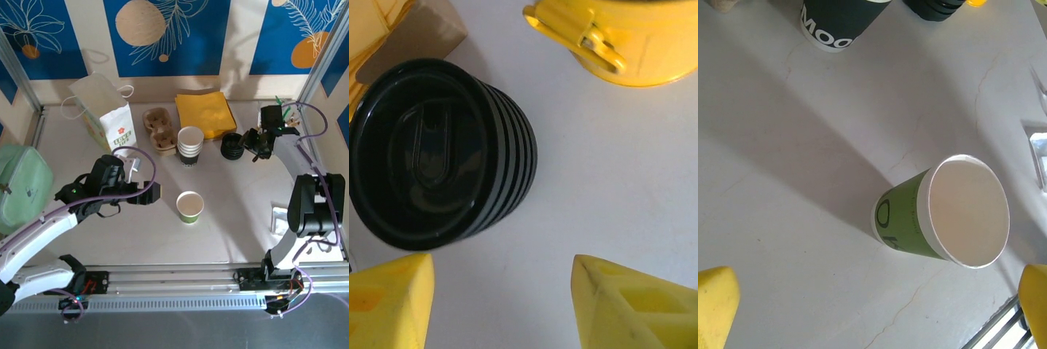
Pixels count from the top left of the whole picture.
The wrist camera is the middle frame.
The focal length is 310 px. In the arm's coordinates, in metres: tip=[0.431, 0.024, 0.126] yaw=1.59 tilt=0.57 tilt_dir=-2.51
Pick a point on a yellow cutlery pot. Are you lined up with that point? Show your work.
Yellow cutlery pot: pixel (643, 31)
Going straight down, the gripper lands at: (561, 210)
Gap right in the image ≈ 0.038 m
Gap up in the image ≈ 0.071 m
Image right, in the arm's axes = (cos(yaw), sin(yaw)) = (cos(1.59), sin(1.59)) = (-0.019, 1.000)
Image up, in the arm's axes = (-sin(yaw), cos(yaw)) = (-1.000, -0.019)
Move = gap right × image right + gap up × image up = 0.038 × (-0.019, 1.000) + 0.071 × (-1.000, -0.019) = (-0.072, 0.037) m
Target = tip + move = (0.431, 0.024) + (-0.072, 0.037) = (0.359, 0.061) m
Distance to move = √((-0.072)² + 0.037²) = 0.081 m
Lined up (within 0.02 m)? 0.081 ≥ 0.02, so no
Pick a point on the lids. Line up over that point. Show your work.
Lids: pixel (436, 162)
Going straight down, the gripper lands at: (561, 210)
Gap right in the image ≈ -0.055 m
Gap up in the image ≈ 0.030 m
Image right, in the arm's axes = (cos(yaw), sin(yaw)) = (cos(1.59), sin(1.59)) = (-0.019, 1.000)
Image up, in the arm's axes = (-sin(yaw), cos(yaw)) = (-1.000, -0.019)
Move = gap right × image right + gap up × image up = -0.055 × (-0.019, 1.000) + 0.030 × (-1.000, -0.019) = (-0.029, -0.056) m
Target = tip + move = (0.431, 0.024) + (-0.029, -0.056) = (0.402, -0.032) m
Distance to move = √((-0.029)² + (-0.056)²) = 0.063 m
Lined up to begin with (within 0.02 m)? 0.063 ≥ 0.02, so no
